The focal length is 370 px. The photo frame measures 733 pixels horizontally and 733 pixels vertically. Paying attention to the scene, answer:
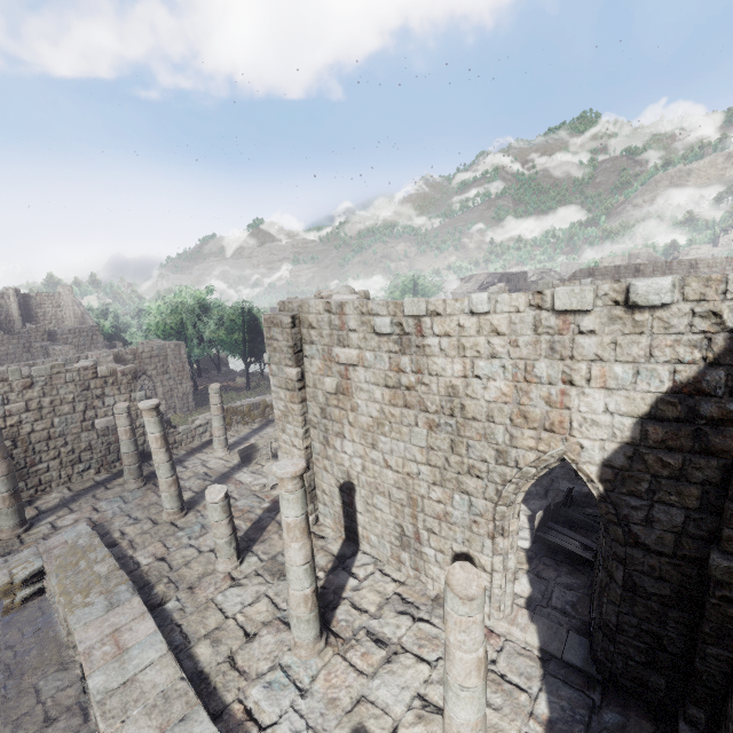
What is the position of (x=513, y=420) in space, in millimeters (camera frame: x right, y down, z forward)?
(2704, 1000, 6734)

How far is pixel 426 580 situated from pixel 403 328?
610cm

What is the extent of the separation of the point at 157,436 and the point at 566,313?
1150 centimetres

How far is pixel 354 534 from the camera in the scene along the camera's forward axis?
10438 mm

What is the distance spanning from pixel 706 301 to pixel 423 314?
4287mm

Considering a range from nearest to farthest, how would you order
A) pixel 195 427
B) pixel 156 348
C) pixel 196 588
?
pixel 196 588
pixel 195 427
pixel 156 348

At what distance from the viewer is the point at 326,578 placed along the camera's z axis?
30.4ft

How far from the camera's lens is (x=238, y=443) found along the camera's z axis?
59.8 ft

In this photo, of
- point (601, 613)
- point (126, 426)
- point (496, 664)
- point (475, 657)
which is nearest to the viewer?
point (475, 657)

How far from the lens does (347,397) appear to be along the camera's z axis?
9492 millimetres

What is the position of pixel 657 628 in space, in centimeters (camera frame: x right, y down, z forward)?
(456, 410, 574)

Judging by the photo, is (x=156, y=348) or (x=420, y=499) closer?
(x=420, y=499)

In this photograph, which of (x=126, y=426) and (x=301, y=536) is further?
(x=126, y=426)

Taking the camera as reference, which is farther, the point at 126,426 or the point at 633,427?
the point at 126,426

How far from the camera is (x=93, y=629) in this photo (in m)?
7.67

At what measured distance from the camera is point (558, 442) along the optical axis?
248 inches

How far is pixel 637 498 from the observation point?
5629mm

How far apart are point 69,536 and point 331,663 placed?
8973 mm

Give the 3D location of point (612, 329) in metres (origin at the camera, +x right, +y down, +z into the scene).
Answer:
(3.68, -0.56, 5.49)

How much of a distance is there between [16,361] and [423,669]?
47122 mm

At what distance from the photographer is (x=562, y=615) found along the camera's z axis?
25.7ft

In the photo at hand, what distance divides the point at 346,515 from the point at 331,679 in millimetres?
4008

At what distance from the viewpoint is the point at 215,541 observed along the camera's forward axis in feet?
31.2
